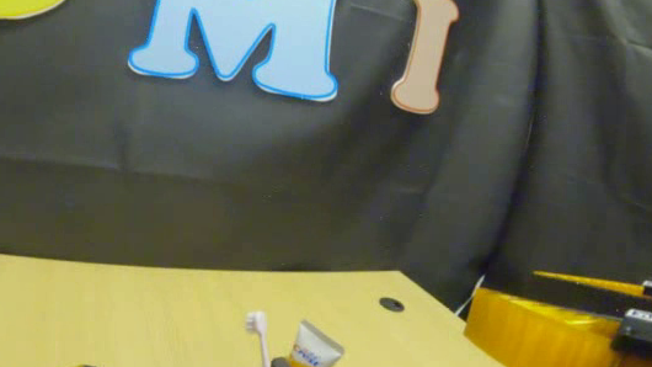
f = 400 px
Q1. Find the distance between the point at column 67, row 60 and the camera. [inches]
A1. Looks like 21.2 in.

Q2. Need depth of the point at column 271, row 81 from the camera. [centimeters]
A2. 72.1 cm, roughly.

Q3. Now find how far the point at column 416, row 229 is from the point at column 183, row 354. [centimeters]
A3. roughly 68.3 cm

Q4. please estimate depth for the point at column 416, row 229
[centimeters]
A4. Maybe 99.1 cm.

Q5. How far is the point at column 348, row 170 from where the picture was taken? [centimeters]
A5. 84.6 cm or so.

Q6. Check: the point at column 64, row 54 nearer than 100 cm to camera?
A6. yes

